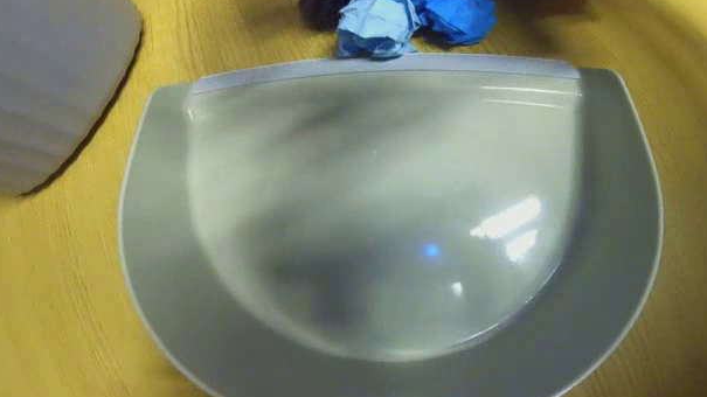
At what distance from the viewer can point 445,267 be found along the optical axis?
0.128 meters

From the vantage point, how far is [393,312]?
126 millimetres

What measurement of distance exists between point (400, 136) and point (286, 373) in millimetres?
104

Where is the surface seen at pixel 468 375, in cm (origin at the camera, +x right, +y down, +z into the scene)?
(3.7, 6.4, 10.4)

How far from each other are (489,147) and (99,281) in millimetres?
189

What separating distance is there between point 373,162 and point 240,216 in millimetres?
55

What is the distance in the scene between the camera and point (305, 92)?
0.143m

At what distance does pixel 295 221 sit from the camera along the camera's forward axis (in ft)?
0.446

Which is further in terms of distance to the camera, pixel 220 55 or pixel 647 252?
pixel 220 55

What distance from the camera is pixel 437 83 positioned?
0.457 ft

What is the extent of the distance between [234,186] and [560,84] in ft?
0.467

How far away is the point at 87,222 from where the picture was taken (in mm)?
159

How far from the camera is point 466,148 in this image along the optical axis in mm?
136

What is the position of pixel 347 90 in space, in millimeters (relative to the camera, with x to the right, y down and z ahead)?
(-3, -48, 141)

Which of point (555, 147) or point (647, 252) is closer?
point (647, 252)

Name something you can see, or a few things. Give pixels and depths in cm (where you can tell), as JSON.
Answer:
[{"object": "round yellow table", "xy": [35, 317]}, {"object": "grey dustpan", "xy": [386, 211], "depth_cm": 13.4}, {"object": "light blue paper ball", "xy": [375, 20]}, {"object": "dark blue paper ball", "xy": [456, 11]}]

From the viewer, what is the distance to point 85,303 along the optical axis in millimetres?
149
